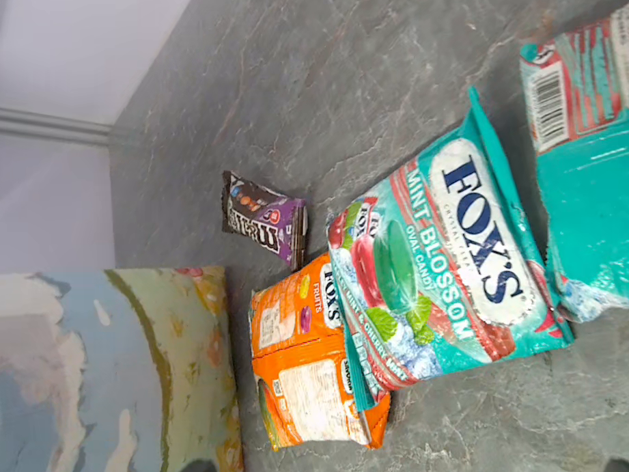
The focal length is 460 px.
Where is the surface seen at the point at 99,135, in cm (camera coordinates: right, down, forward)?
(-38.5, -17.5, 94.3)

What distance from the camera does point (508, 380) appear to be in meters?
0.24

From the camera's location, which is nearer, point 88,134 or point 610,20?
point 610,20

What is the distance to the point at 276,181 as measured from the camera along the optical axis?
445 mm

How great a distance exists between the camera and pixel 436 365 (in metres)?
0.26

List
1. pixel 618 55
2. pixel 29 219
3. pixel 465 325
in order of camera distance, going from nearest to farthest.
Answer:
pixel 618 55 → pixel 465 325 → pixel 29 219

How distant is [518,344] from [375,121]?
0.606 ft

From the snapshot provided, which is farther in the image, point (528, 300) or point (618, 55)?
point (528, 300)

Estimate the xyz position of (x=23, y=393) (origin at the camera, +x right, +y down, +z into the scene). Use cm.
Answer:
(-15.3, 8.0, 28.7)

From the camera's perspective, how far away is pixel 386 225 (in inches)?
10.84

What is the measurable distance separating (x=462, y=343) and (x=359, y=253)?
86mm

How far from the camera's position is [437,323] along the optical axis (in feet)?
0.82

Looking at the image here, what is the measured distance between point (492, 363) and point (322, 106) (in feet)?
0.78

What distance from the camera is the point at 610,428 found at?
19.8 cm

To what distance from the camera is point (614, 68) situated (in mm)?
171

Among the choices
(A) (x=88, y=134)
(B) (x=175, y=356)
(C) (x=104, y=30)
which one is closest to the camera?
(B) (x=175, y=356)

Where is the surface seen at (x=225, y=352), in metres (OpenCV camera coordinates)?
(-0.080, 0.104, 0.471)

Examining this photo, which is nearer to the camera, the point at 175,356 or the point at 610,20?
the point at 610,20

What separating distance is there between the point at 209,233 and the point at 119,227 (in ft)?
1.12

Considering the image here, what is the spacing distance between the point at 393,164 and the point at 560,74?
0.14 metres

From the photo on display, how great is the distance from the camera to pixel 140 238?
751 mm

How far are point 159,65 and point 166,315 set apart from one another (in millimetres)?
424

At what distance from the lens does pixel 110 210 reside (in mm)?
919
